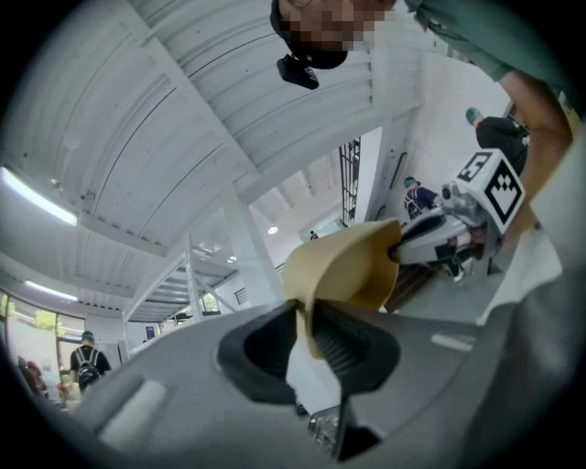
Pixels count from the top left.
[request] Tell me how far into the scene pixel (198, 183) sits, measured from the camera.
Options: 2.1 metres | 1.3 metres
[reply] 1.3 metres
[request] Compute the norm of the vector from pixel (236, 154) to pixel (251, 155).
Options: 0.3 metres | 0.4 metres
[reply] 0.3 metres
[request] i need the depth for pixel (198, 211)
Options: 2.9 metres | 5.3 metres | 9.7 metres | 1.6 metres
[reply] 1.6 metres
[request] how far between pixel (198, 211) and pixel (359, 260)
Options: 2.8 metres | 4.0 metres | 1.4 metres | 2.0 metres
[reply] 2.0 metres
